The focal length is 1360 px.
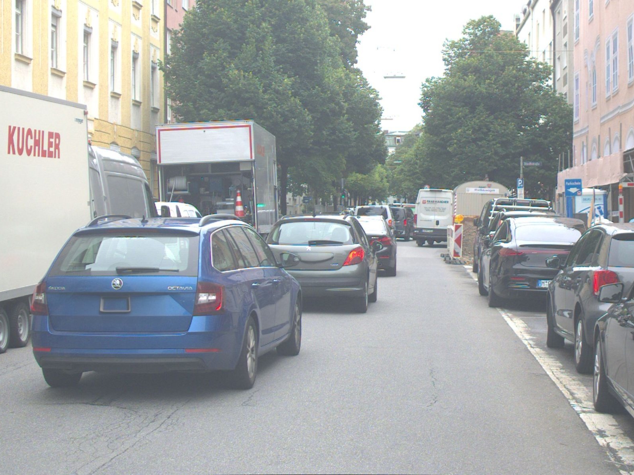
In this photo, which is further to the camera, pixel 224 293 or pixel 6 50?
pixel 6 50

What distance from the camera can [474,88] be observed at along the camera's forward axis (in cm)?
6726

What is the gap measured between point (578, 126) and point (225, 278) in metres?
58.7

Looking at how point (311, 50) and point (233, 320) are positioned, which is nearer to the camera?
point (233, 320)

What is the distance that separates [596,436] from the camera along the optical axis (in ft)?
31.0

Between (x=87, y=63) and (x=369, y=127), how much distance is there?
2381 centimetres

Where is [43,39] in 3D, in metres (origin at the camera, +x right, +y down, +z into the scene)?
(-7.89, -5.67, 39.17)

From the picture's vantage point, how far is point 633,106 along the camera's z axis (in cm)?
4633

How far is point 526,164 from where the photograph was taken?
67013 millimetres

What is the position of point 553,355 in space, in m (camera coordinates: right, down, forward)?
(2.57, 1.28, 14.76)

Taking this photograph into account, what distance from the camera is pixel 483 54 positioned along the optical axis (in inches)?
2779

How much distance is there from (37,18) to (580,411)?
30917mm

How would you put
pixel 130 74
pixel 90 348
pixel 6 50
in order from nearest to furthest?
pixel 90 348
pixel 6 50
pixel 130 74

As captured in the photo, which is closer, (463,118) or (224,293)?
(224,293)

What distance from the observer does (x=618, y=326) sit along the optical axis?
33.6ft

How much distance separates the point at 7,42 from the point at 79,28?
7305mm

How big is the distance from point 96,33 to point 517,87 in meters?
28.2

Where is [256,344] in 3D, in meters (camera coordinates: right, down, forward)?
(-0.49, 0.87, 11.11)

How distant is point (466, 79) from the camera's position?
67345 mm

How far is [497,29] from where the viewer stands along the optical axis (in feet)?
230

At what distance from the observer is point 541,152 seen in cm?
6763

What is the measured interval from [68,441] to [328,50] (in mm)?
45400

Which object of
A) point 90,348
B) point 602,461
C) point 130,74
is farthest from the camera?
point 130,74
